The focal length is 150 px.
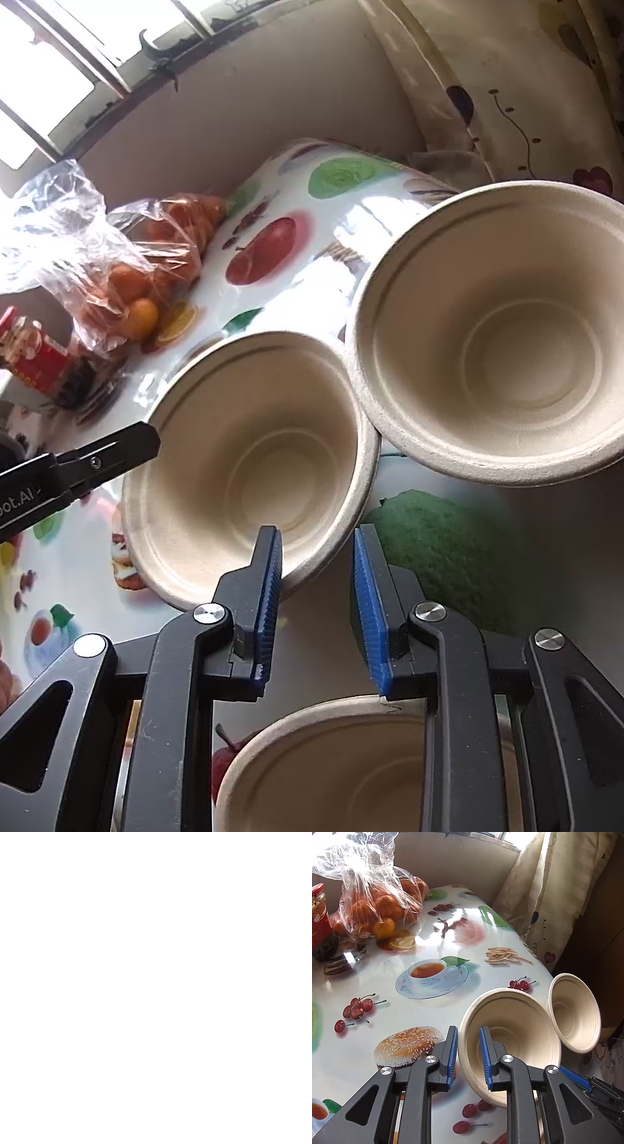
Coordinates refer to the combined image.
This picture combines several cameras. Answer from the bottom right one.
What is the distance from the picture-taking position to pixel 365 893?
0.166 metres

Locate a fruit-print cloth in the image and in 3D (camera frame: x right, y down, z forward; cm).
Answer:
(372,976), at (-14.1, -1.9, 18.5)

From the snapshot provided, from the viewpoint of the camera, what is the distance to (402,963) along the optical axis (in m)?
0.211

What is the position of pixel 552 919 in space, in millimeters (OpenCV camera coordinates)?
(251, -206, 354)

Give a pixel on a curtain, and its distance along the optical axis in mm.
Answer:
(552, 892), 299 mm

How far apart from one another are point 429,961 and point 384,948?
84mm

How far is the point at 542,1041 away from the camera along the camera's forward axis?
15.9 centimetres

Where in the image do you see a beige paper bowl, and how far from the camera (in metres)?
(516, 1036), 0.178 metres

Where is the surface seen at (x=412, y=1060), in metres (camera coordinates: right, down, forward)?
(-0.063, 0.082, 0.146)

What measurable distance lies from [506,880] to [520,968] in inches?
17.47

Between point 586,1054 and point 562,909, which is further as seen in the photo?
point 562,909

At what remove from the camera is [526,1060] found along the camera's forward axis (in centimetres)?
16.2

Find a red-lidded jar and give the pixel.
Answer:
(315, 918)

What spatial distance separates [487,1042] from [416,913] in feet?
0.845

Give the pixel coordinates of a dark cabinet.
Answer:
(617, 928)

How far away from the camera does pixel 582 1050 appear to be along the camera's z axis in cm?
14.6

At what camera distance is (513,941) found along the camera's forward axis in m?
0.294

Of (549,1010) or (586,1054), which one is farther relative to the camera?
(586,1054)

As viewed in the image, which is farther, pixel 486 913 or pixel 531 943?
pixel 531 943

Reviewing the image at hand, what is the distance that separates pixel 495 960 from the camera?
25.7 cm

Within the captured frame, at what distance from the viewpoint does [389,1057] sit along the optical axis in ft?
0.456

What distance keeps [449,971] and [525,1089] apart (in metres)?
0.193
